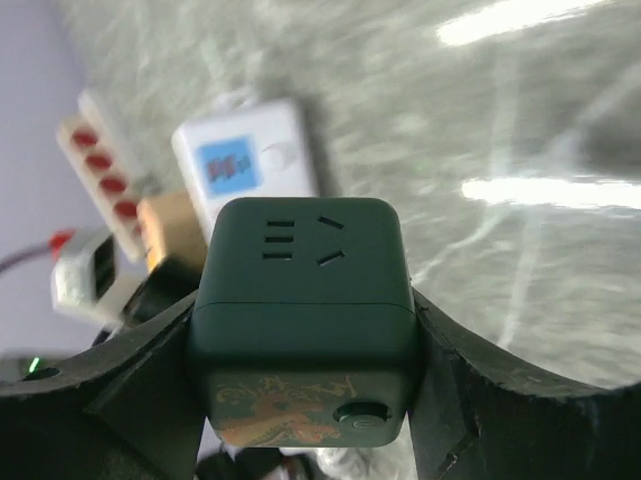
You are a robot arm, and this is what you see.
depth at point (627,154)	15 centimetres
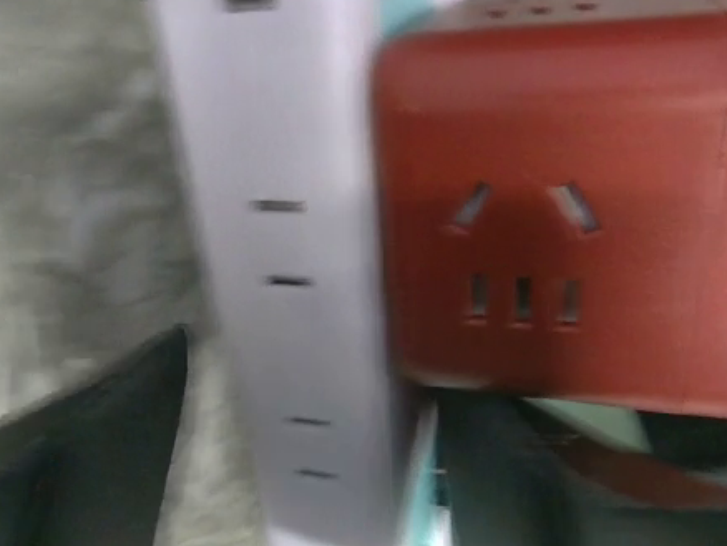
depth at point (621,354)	9 centimetres
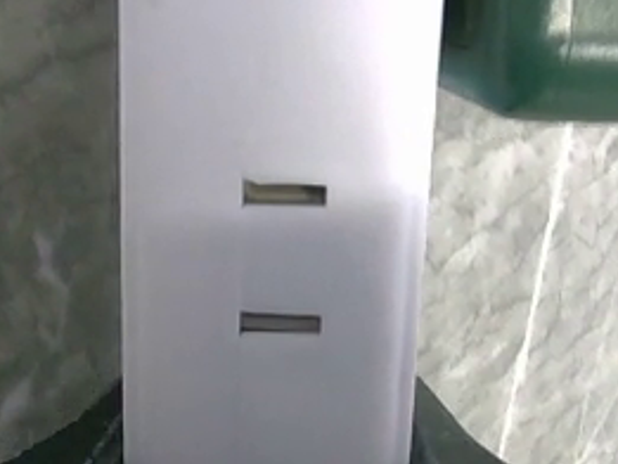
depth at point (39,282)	15 centimetres
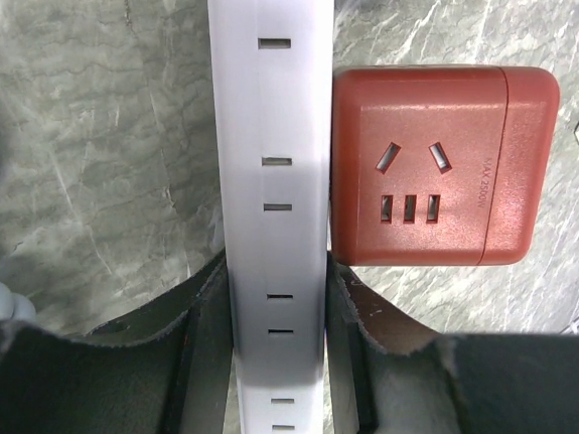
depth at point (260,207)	11 centimetres
